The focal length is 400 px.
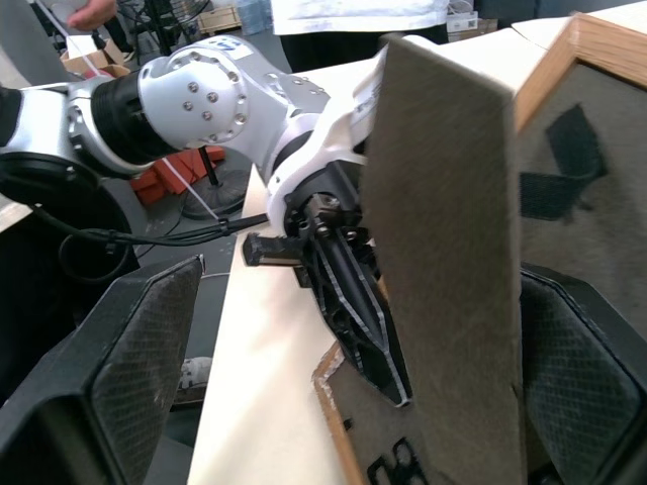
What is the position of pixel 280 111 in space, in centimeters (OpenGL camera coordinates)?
(-2.0, 7.1, -21.5)

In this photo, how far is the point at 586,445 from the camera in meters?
0.06

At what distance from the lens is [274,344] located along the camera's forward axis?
0.751ft

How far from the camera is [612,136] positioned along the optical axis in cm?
9.5

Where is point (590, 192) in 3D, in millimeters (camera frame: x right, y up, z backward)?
(68, 12, -98)

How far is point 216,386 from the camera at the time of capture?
0.711ft

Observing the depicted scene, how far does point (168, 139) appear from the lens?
237 mm

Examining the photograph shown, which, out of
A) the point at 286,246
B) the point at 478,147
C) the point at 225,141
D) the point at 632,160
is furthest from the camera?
the point at 225,141

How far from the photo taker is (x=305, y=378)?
8.20 inches

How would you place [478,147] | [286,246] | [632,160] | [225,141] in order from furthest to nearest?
[225,141] > [286,246] > [632,160] > [478,147]

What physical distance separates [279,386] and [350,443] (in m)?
0.07

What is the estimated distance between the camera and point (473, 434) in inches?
3.53

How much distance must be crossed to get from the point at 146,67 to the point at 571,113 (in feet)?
0.72

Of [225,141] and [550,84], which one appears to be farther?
[225,141]

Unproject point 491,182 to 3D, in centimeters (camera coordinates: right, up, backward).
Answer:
(2.7, 0.9, -6.2)

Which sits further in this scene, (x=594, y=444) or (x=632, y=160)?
(x=632, y=160)

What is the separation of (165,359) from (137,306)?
0.046 feet

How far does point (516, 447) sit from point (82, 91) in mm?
281

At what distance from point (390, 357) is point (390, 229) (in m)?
0.05

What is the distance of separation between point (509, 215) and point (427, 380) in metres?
0.05

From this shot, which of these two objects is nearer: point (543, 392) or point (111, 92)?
point (543, 392)

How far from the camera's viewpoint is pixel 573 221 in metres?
0.10

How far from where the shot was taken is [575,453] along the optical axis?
0.07m
